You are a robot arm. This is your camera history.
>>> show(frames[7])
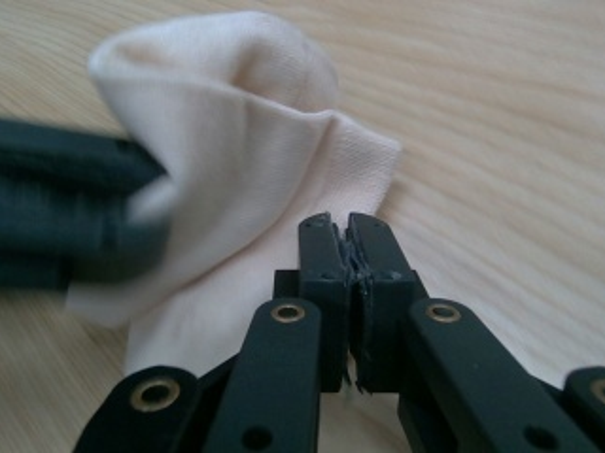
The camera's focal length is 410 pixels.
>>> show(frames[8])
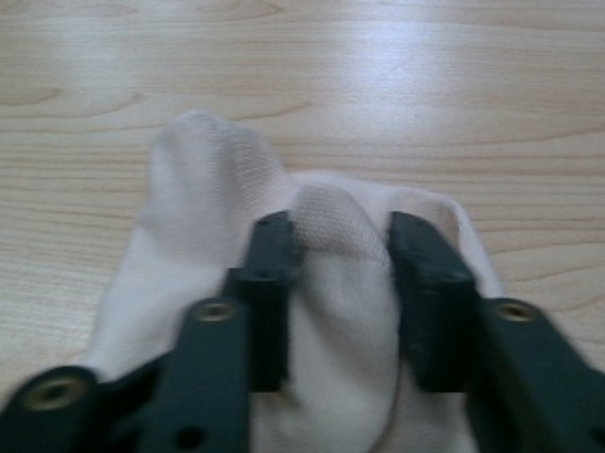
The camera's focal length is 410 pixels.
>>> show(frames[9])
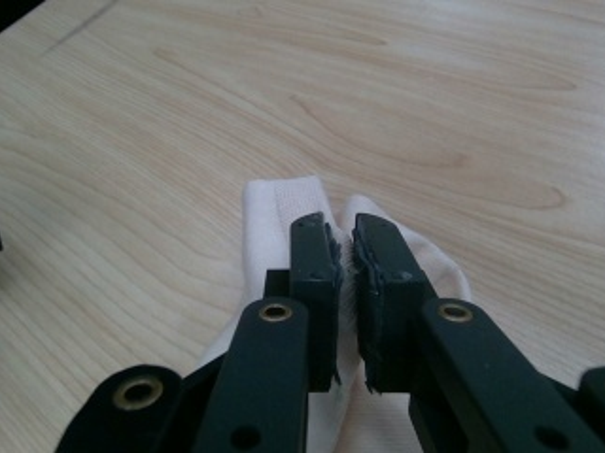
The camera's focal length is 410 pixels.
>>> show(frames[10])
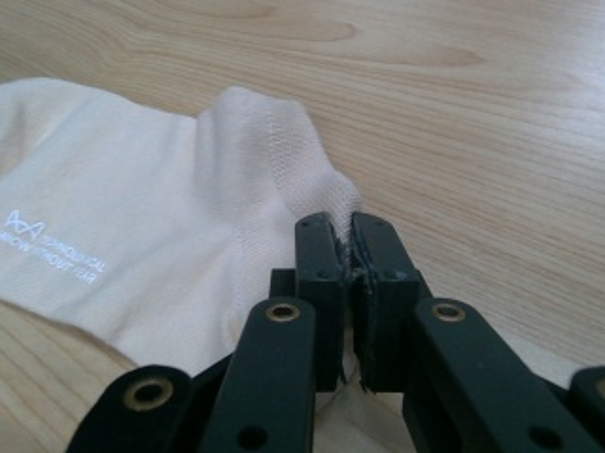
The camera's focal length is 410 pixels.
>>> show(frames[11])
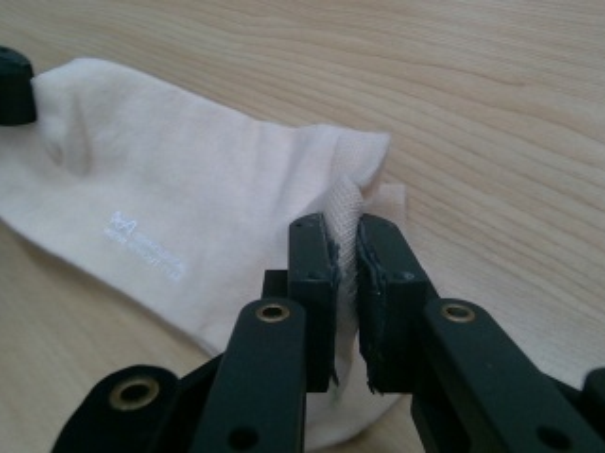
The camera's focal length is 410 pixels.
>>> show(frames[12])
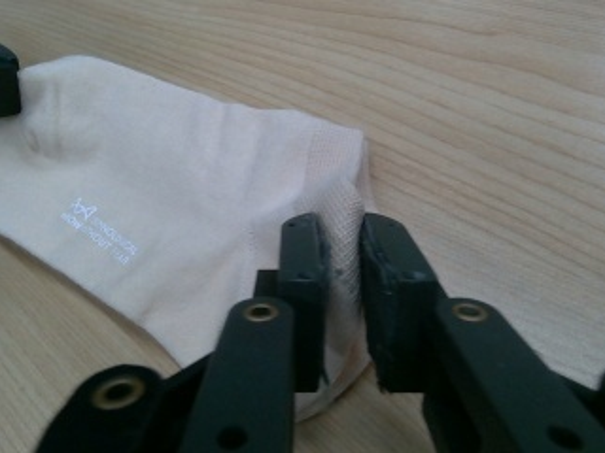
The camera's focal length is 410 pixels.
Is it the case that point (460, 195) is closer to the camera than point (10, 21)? yes
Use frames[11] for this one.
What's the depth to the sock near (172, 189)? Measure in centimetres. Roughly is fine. Maybe 16 cm.
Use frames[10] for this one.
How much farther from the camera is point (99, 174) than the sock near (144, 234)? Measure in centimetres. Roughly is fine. Around 2 cm deeper.
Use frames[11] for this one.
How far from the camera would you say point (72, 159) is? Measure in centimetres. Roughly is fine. Somewhere near 17 cm.
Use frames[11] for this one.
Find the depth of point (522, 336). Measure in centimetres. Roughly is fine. That's 12 cm.
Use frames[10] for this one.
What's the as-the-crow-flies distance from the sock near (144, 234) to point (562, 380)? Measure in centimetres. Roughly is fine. That's roughly 11 cm.
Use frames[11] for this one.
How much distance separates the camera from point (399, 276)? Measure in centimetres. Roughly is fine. About 7 cm from the camera.
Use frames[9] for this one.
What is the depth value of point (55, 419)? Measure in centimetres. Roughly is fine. Roughly 16 cm.
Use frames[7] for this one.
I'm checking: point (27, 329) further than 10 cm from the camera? yes
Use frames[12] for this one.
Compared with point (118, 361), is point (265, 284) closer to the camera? yes
